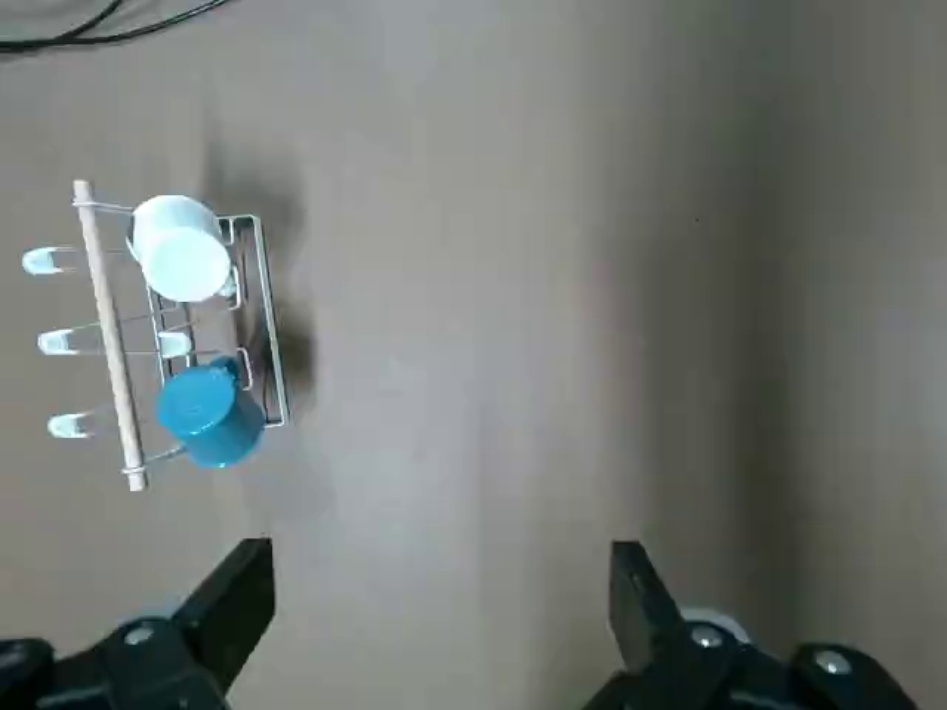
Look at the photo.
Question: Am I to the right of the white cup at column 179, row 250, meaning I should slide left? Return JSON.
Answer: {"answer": true}

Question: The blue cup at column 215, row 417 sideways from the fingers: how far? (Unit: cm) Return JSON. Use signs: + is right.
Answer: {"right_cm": -21.4}

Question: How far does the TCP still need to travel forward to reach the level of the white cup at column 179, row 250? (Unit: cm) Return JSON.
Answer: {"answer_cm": 30.7}

